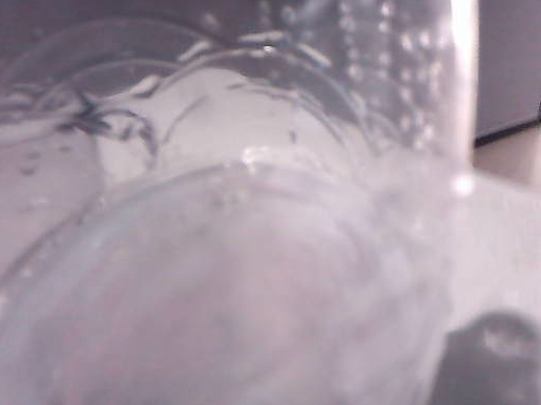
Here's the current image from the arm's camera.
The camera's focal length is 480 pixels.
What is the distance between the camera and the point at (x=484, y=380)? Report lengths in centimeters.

21.9

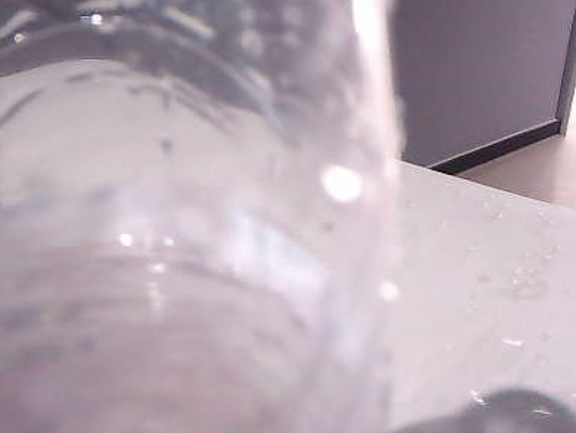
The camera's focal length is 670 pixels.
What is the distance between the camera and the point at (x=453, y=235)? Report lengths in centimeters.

32.9

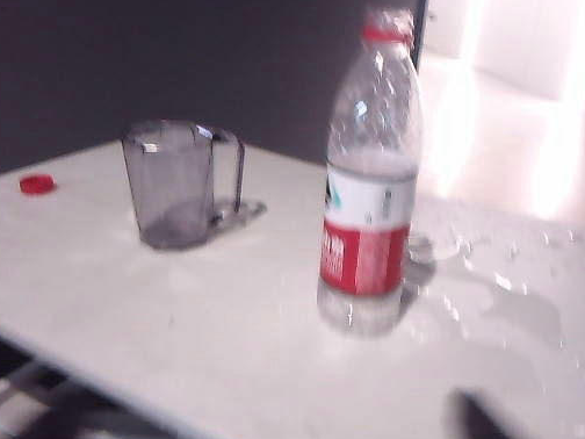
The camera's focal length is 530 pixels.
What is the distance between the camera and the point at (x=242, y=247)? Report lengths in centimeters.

52.0

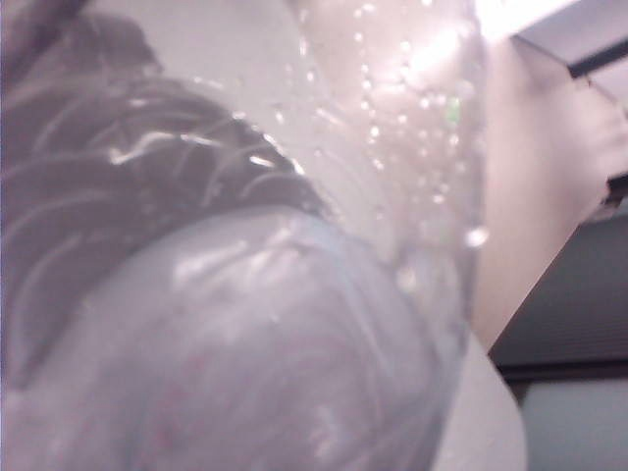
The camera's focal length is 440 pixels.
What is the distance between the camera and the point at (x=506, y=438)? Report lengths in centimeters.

41.0

